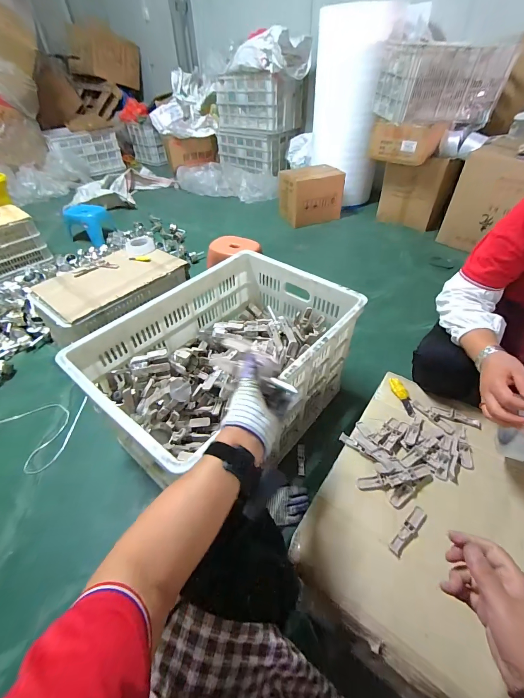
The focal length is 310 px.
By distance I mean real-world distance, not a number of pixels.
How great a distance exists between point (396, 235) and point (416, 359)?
5.322 ft

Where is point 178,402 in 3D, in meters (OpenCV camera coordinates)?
(-0.212, 0.135, 0.778)

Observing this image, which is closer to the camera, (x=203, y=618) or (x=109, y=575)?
(x=109, y=575)

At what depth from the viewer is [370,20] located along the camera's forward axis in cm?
178.4

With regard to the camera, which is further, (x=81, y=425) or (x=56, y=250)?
(x=56, y=250)

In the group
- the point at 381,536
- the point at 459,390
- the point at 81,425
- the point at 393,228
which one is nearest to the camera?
the point at 381,536

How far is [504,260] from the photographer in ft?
2.084

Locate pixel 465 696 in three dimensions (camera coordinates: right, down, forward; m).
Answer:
(0.273, 0.467, 0.412)

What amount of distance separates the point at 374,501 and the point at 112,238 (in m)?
2.186

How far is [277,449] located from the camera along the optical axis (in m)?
0.872

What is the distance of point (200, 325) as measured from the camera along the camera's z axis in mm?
1060

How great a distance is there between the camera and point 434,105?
66.16 inches

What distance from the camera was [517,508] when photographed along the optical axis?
550 millimetres

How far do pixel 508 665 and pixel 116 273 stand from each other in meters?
1.381

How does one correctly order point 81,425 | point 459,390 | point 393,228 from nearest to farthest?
point 459,390 < point 81,425 < point 393,228

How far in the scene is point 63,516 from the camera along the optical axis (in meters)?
0.848

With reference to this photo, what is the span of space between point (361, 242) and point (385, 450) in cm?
194.4

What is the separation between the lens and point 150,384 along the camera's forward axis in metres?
0.848

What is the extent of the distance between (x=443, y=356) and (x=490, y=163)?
54.63 inches

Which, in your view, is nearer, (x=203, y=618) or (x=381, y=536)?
(x=203, y=618)

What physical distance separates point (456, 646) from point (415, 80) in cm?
220.7

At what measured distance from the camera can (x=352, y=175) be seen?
245.1 centimetres

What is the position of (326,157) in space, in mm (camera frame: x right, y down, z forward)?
(514, -1533, 2455)
